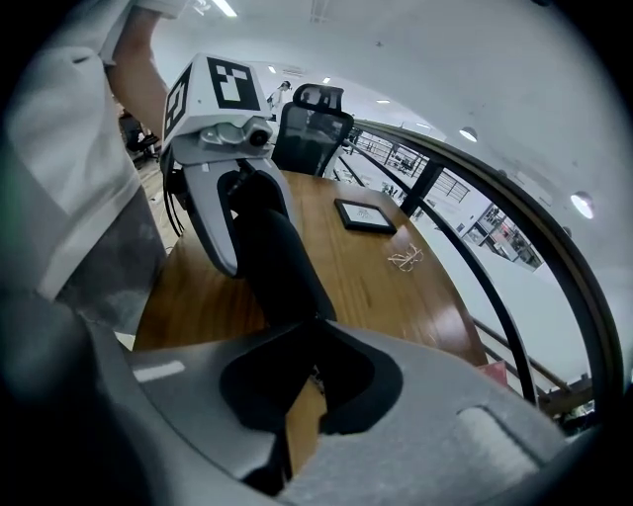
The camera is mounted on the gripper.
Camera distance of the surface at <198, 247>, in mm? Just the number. 201
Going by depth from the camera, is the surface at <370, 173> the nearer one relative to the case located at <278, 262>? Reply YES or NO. NO
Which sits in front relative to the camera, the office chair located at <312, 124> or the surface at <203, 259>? surface at <203, 259>
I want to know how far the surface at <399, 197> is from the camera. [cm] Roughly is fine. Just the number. 342
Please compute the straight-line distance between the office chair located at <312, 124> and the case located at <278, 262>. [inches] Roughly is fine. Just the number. 40
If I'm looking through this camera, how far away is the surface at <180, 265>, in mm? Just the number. 173
